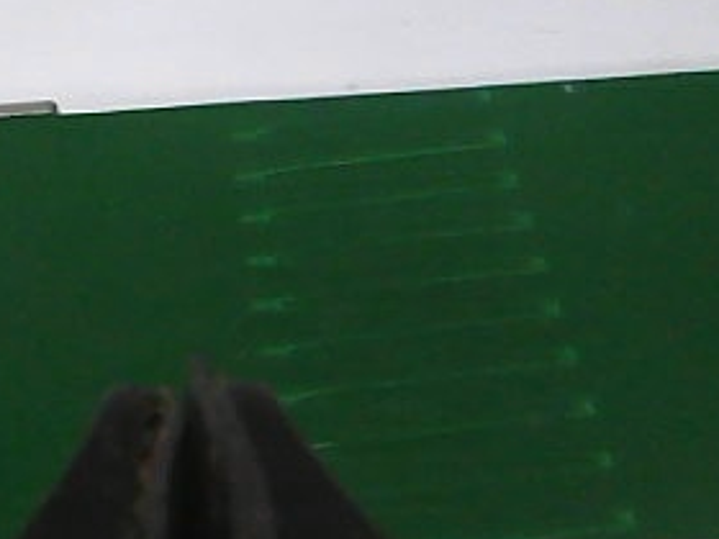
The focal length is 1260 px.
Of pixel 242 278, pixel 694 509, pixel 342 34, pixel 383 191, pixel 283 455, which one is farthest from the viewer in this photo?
pixel 342 34

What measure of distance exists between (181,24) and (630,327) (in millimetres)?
235

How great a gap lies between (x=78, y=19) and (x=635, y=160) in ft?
0.763

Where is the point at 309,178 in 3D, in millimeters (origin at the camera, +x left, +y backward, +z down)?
(14, -363, -26)

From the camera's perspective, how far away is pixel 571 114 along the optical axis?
0.386 m

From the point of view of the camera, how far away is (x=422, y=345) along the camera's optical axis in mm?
333

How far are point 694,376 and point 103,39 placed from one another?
0.264m

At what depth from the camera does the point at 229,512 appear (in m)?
0.095

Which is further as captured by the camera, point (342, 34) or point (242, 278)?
point (342, 34)

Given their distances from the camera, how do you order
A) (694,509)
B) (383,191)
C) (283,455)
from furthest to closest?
(383,191), (694,509), (283,455)

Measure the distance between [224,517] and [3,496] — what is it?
0.216m

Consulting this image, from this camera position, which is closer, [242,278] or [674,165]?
[242,278]

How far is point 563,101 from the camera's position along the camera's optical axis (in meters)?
0.389

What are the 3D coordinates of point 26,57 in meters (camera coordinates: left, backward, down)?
(0.129, -0.475, -0.082)

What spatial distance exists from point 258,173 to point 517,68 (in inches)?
6.57

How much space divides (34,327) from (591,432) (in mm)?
142

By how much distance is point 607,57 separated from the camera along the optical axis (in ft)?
1.645

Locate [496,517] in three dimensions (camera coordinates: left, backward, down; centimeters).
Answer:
(-3.1, -30.6, 5.7)

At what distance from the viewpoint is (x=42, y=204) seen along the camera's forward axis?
0.349 meters

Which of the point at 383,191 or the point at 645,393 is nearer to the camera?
the point at 645,393

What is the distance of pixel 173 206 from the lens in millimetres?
353

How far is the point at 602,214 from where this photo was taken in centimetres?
36.3

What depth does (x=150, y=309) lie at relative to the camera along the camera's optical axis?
1.090ft
